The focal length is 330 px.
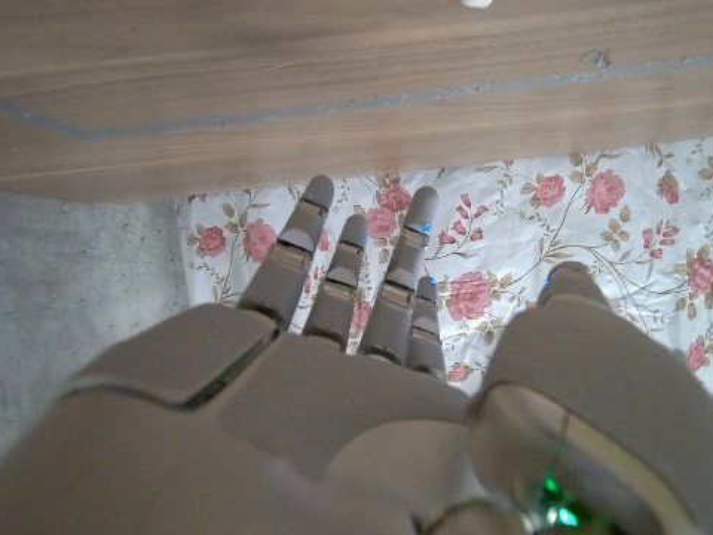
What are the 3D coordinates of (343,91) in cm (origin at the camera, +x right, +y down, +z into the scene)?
(-0.8, -12.4, 26.1)

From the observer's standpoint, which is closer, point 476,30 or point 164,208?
point 476,30

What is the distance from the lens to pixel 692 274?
1.540ft

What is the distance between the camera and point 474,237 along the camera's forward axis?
540 millimetres

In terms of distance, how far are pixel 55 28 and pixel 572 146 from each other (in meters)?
0.53

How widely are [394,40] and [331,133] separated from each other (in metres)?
0.15

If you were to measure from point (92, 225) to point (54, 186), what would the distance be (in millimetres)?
130

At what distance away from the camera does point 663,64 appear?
238 millimetres

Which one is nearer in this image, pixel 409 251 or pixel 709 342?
pixel 409 251

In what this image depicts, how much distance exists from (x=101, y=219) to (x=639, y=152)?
87.9 centimetres

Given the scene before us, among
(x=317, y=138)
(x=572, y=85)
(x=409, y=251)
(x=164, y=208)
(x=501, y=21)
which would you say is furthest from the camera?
(x=164, y=208)

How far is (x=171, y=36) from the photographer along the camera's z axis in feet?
0.64

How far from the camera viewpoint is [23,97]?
0.833ft

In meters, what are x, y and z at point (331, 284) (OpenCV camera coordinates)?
(-0.009, 0.007, 0.138)

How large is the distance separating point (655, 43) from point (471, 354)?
1.492ft

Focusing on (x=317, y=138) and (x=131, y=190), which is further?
(x=131, y=190)

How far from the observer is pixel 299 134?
0.35 meters

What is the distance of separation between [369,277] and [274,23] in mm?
426

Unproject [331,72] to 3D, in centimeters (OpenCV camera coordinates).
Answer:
(-1.5, -12.3, 23.5)

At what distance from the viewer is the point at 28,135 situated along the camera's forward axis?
12.52 inches

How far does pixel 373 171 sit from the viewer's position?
50.9 centimetres

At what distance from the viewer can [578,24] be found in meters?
0.19

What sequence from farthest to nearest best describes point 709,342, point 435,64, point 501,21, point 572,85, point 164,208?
point 164,208 → point 709,342 → point 572,85 → point 435,64 → point 501,21
